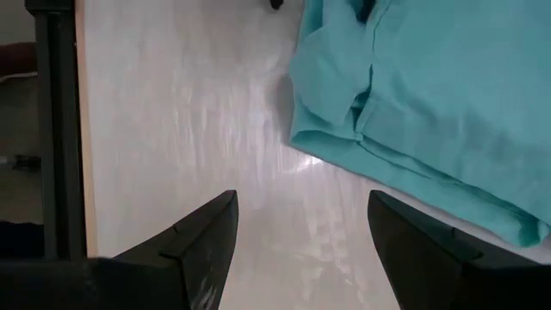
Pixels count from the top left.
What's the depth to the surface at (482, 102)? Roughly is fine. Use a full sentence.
The depth of the surface at (482, 102) is 210 mm.
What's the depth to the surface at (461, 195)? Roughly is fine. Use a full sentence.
The depth of the surface at (461, 195) is 222 mm.
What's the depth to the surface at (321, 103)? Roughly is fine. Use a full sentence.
The depth of the surface at (321, 103) is 189 mm.
